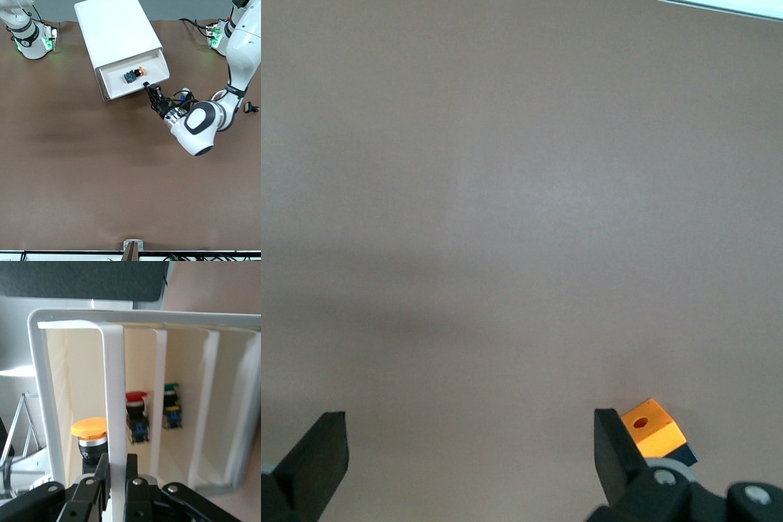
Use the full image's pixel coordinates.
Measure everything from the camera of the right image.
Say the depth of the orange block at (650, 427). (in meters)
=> I'd say 0.558 m.
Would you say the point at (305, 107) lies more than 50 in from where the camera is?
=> No
